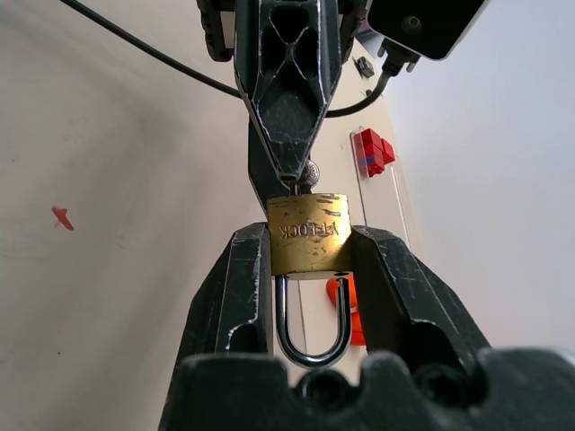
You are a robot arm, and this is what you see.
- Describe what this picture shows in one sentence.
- A black robotic gripper holds a worn brass padlock above a pale surface with a red mark on it, with some red objects in the background.
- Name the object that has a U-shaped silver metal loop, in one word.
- Padlock
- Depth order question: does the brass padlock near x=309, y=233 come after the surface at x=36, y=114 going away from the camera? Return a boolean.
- False
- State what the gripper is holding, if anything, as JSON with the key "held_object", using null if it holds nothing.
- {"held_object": "brass padlock"}
